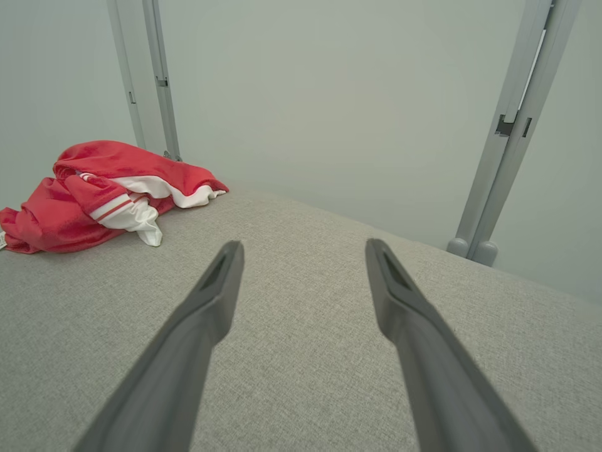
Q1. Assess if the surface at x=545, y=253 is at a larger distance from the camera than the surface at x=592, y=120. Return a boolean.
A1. true

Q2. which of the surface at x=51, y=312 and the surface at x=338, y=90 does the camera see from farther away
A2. surface at x=338, y=90

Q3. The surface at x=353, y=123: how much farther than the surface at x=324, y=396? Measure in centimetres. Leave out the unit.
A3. 47.1

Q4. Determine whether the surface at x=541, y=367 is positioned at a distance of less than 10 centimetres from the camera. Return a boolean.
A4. false

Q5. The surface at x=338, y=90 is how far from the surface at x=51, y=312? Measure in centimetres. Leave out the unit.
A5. 62.5

